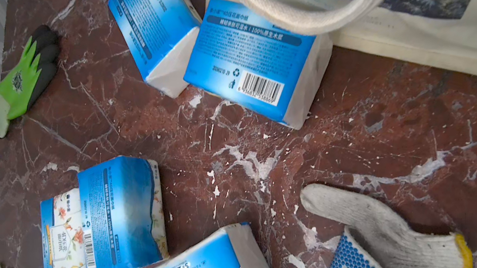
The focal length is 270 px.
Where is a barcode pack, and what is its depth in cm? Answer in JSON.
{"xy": [103, 228], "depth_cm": 33.7}
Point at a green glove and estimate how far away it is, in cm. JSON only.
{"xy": [15, 94], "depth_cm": 54.6}
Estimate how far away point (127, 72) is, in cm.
43.8
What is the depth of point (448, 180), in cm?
25.2
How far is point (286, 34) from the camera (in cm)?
24.9
